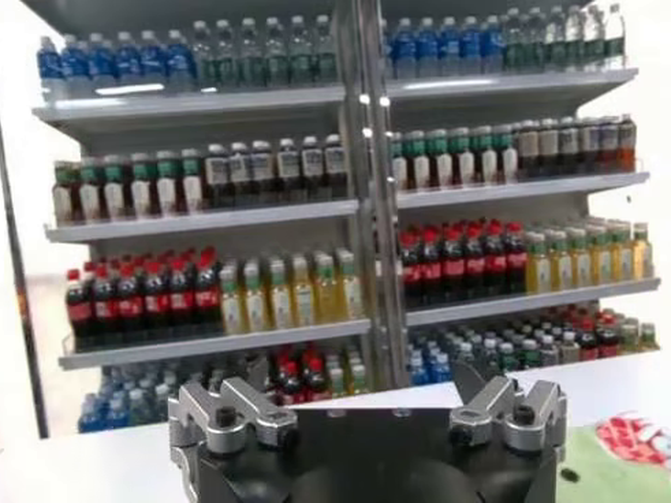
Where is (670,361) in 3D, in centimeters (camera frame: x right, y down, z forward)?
(50.1, 16.4, 66.6)

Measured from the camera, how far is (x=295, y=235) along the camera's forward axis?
5.328ft

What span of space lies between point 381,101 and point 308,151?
0.861 feet

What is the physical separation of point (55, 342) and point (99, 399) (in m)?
0.59

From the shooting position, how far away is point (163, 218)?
1.27m

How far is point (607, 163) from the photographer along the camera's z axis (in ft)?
4.86

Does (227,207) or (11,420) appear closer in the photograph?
(227,207)

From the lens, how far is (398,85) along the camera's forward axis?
1.37 meters

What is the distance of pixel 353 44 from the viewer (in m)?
1.22

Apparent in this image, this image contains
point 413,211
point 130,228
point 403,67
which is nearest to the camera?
point 130,228

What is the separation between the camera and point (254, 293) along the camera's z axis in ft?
4.30

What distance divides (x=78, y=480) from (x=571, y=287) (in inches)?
56.26

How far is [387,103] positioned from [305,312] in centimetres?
63.4

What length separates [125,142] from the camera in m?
1.55

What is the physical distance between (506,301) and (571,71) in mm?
785

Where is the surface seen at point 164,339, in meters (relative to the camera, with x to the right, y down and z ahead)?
(-0.489, 0.252, 1.280)

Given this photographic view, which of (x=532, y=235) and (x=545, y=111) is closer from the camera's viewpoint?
(x=532, y=235)

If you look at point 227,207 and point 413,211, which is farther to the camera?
point 413,211

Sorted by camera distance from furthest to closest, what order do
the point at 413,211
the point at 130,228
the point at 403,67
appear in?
1. the point at 413,211
2. the point at 403,67
3. the point at 130,228

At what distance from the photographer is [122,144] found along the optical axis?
5.088ft

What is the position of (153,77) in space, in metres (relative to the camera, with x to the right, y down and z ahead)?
(-0.525, -0.502, 1.291)

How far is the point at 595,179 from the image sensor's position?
4.653 feet

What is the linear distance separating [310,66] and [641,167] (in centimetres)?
116.8
